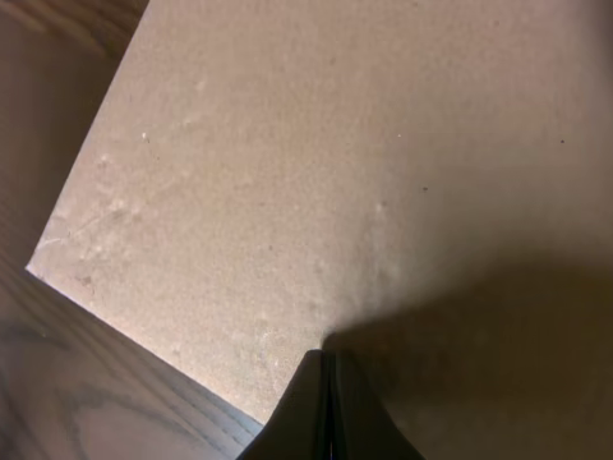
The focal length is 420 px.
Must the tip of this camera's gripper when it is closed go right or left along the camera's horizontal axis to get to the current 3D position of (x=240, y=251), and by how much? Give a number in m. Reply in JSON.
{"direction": "left", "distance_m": 0.021}

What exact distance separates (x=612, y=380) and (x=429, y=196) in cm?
4.9

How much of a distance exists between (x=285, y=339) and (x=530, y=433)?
53 millimetres

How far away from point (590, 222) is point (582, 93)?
0.03 m

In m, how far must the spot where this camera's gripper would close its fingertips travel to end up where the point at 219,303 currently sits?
0.03

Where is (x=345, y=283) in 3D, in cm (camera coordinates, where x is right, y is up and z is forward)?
(0.8, -1.1, 8.8)

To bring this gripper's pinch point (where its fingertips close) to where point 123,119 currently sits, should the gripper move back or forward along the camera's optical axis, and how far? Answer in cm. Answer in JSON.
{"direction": "forward", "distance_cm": 1.8}

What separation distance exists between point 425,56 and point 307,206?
0.04 metres

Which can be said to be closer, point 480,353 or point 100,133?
point 480,353

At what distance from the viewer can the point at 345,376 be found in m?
0.08

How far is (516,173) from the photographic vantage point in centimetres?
7.9

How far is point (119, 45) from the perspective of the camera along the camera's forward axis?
0.27 m

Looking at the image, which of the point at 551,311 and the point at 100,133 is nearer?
the point at 551,311

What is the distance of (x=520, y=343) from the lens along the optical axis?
7.8 centimetres

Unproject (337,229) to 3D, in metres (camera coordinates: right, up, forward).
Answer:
(0.007, 0.000, 0.089)

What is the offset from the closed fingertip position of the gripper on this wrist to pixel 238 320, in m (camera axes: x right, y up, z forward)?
(-0.021, 0.014, 0.002)

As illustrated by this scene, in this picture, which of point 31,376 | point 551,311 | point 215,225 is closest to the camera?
point 551,311

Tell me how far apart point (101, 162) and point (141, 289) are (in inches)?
1.42

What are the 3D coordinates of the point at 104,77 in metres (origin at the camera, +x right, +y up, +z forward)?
(-0.131, 0.099, 0.275)

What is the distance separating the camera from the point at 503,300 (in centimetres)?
7.8

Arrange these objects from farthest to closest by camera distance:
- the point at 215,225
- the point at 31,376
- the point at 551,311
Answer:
the point at 31,376, the point at 215,225, the point at 551,311

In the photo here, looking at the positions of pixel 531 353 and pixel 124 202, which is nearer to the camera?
pixel 531 353

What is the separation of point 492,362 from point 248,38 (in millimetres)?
92

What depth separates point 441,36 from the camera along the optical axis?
0.09m

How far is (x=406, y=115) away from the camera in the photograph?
0.09 metres

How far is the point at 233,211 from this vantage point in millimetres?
98

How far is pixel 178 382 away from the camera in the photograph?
0.24 m
